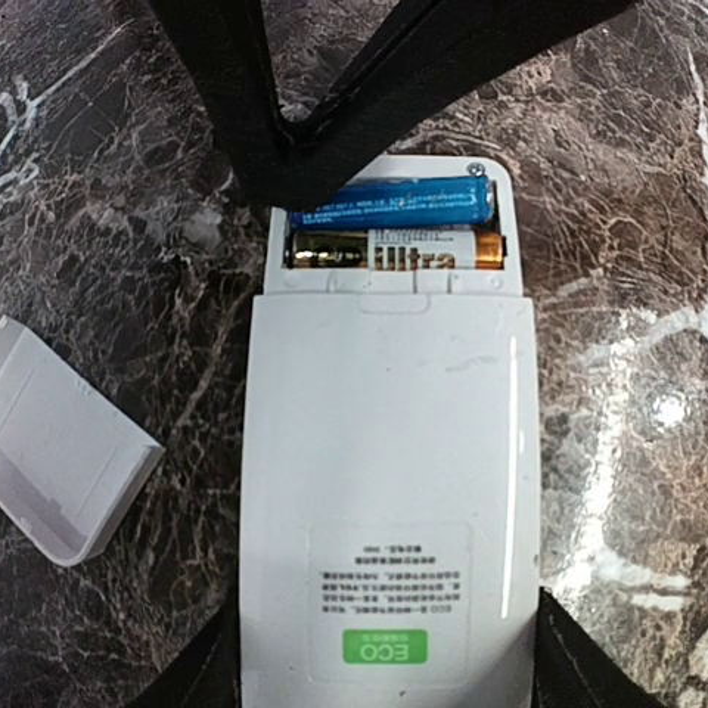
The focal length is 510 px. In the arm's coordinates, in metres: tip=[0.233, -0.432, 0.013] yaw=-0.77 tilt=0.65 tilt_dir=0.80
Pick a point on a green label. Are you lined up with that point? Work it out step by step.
Green label: at (365, 645)
Spot straight below the gripper: (385, 623)
Gap right in the image ≈ -0.004 m
Gap up in the image ≈ 0.001 m
Image right, in the arm's axes = (cos(yaw), sin(yaw)) = (cos(-0.77), sin(-0.77)) = (0.718, -0.696)
Image up, in the arm's axes = (-sin(yaw), cos(yaw)) = (0.696, 0.718)
Move = gap right · image right + gap up · image up = -0.004 · (0.718, -0.696) + 0.001 · (0.696, 0.718) = (-0.002, 0.004) m
New position = tip + move = (0.233, -0.432) + (-0.002, 0.004) = (0.231, -0.428) m
Distance to move = √((-0.002)² + 0.004²) = 0.004 m
Lined up (within 0.02 m)? 0.004 < 0.02, so yes
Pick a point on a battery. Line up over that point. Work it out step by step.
Battery: at (378, 250)
Spot straight below the gripper: (385, 623)
Gap right in the image ≈ 0.000 m
Gap up in the image ≈ 0.074 m
Image right, in the arm's axes = (cos(yaw), sin(yaw)) = (cos(-0.77), sin(-0.77)) = (0.718, -0.696)
Image up, in the arm's axes = (-sin(yaw), cos(yaw)) = (0.696, 0.718)
Move = gap right · image right + gap up · image up = 0.000 · (0.718, -0.696) + 0.074 · (0.696, 0.718) = (0.052, 0.053) m
New position = tip + move = (0.233, -0.432) + (0.052, 0.053) = (0.285, -0.379) m
Distance to move = √(0.052² + 0.053²) = 0.074 m
Already lined up (within 0.02 m)? 0.074 ≥ 0.02, so no
